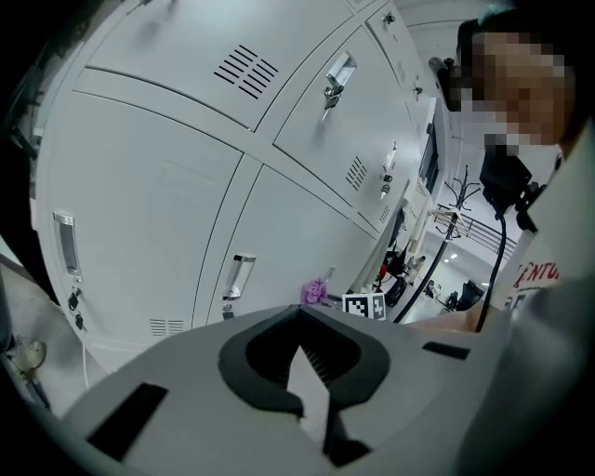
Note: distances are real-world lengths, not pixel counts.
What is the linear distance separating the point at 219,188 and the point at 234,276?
154mm

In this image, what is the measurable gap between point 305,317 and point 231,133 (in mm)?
213

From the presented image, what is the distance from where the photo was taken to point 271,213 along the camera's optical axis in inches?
8.90

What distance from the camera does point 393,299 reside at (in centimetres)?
175.9

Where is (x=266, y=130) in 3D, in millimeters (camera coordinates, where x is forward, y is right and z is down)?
(163, -44, -146)

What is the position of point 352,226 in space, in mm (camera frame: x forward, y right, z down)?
(392, 158, -31)

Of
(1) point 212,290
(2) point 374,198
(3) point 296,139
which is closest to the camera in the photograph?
(3) point 296,139

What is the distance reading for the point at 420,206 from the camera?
109.0 cm

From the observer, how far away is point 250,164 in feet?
0.568

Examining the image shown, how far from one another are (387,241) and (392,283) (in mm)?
1141

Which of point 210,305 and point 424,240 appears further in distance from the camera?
point 424,240

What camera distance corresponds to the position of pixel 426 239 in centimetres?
451.0

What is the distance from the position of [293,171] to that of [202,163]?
13.3 centimetres

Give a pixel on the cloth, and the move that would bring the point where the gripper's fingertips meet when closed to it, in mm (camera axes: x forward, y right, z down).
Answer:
(312,292), offset (257, 31, 97)

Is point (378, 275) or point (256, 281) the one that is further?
point (378, 275)

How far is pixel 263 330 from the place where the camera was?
0.068 meters

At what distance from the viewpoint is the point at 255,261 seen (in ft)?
0.818

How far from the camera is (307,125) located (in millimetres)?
189
